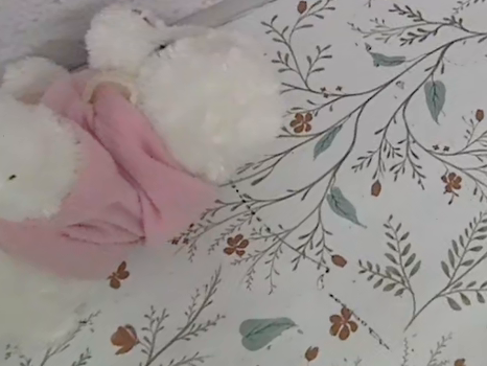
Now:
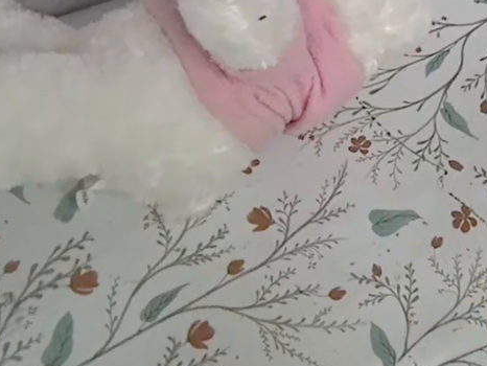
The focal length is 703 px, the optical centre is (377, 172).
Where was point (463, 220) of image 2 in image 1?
[342, 325]
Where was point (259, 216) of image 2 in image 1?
[124, 337]
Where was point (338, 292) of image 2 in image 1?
out of view
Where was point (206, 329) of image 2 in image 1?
out of view
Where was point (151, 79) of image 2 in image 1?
out of view
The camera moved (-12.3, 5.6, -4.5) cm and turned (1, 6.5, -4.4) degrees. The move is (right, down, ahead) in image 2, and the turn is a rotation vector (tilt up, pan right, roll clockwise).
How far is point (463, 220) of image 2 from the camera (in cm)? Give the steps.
Same point in image 1: (342, 325)
Lens distortion: small, but non-square pixels can throw off triangulation
Depth by eye ~ 43.1 cm
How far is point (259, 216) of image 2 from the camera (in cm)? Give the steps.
Same point in image 1: (124, 337)
Lens distortion: small, but non-square pixels can throw off triangulation
Depth by eye ~ 42.1 cm
